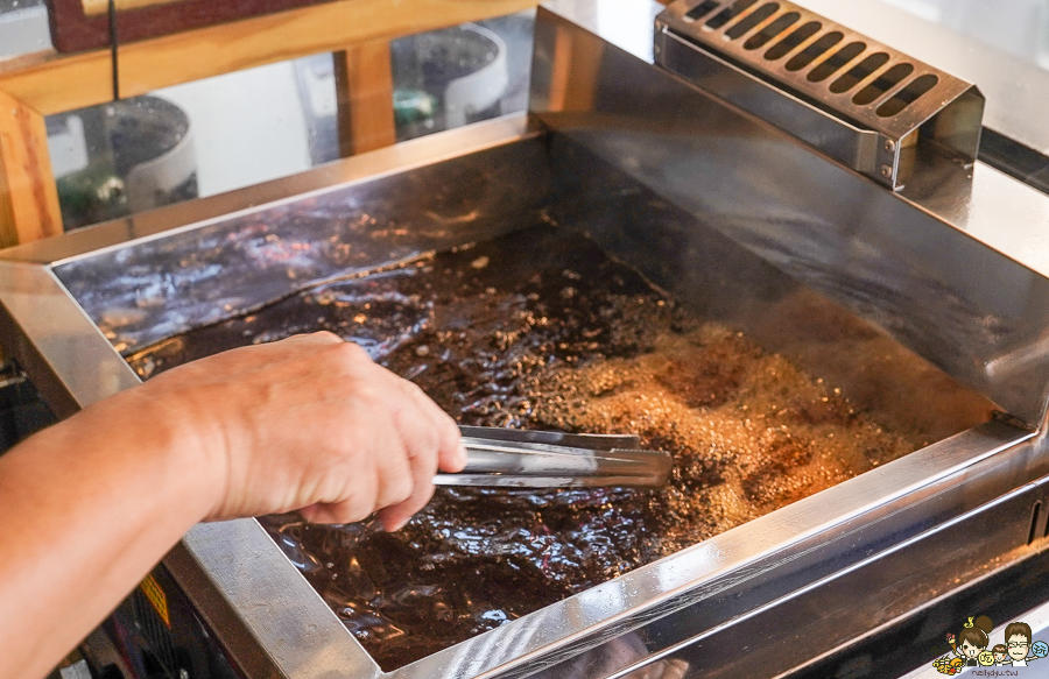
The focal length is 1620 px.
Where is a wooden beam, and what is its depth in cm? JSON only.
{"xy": [365, 98], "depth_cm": 149.8}
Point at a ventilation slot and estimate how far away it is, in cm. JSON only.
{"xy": [907, 96], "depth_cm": 118.7}
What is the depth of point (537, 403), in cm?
127.7
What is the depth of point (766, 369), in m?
1.321
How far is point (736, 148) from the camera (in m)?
1.306
